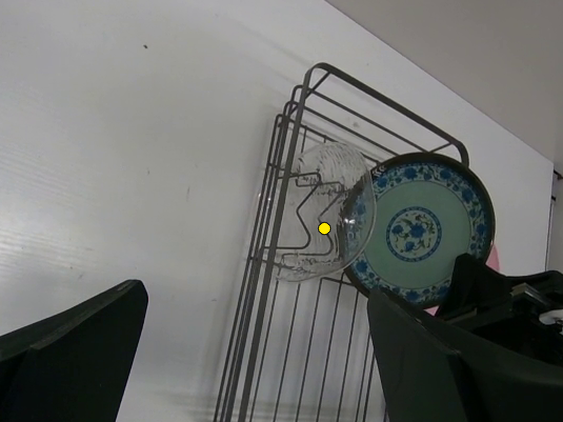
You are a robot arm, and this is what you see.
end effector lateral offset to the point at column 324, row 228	5.9 cm right.
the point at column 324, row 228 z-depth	42.6 cm.
